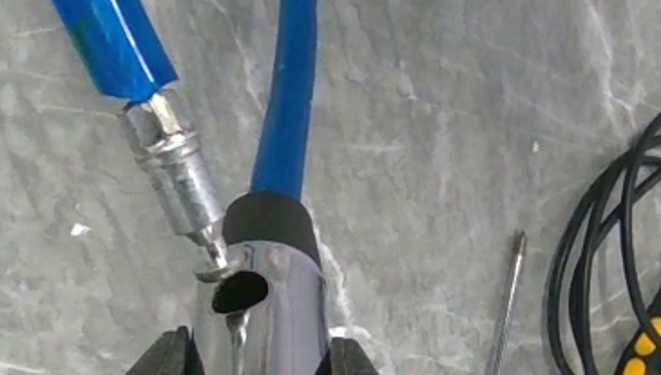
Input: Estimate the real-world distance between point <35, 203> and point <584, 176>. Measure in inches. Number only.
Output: 10.7
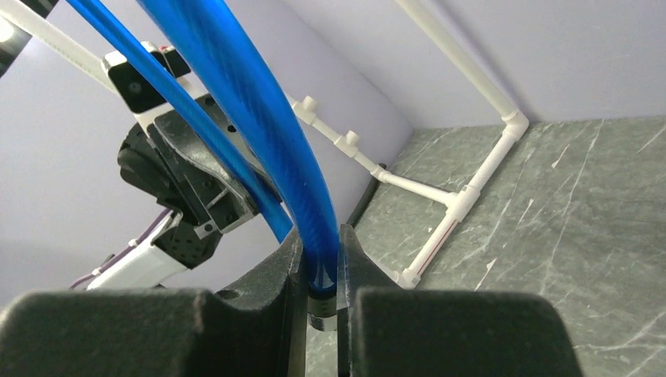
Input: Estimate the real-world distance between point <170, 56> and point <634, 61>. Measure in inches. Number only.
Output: 21.0
